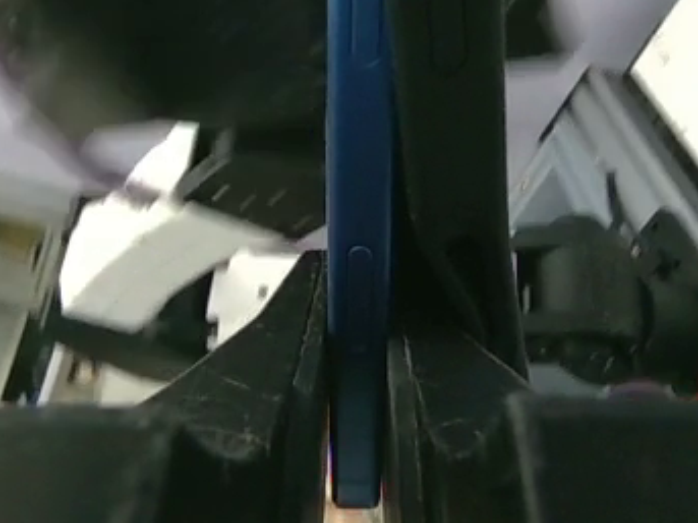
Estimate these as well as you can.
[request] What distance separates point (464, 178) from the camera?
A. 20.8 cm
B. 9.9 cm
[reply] B. 9.9 cm
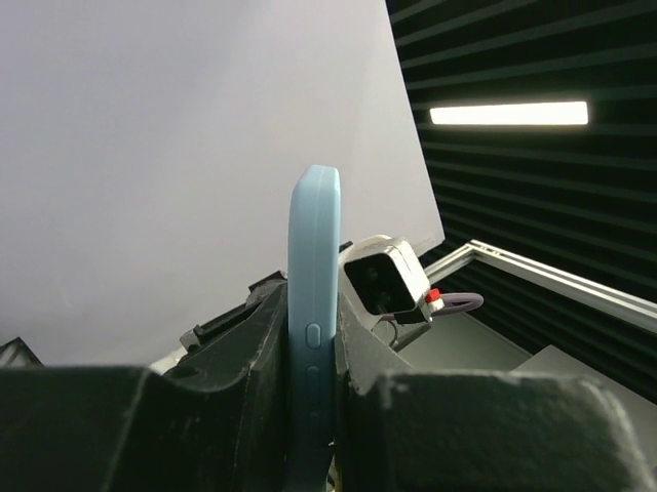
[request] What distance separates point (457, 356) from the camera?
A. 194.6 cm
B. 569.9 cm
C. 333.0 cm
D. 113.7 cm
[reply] C. 333.0 cm
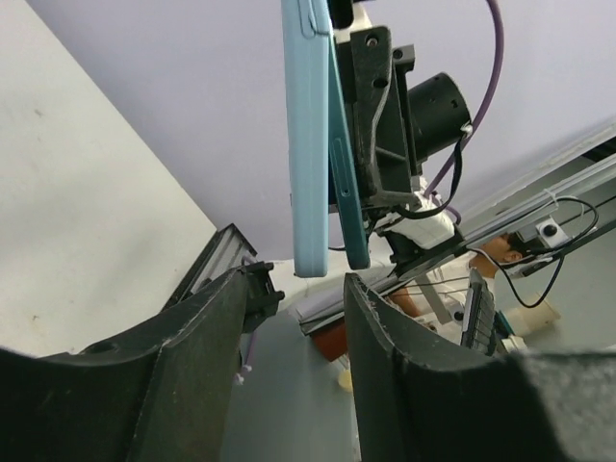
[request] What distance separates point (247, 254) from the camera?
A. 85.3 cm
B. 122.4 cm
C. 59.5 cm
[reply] A. 85.3 cm
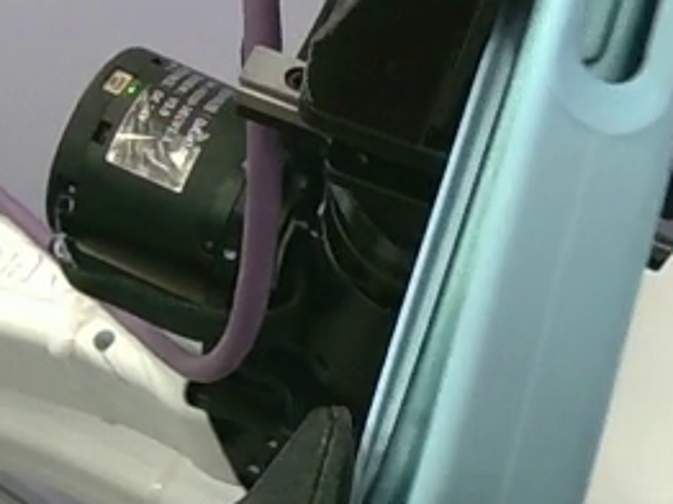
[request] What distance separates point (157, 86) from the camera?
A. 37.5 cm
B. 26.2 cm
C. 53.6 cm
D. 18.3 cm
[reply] B. 26.2 cm
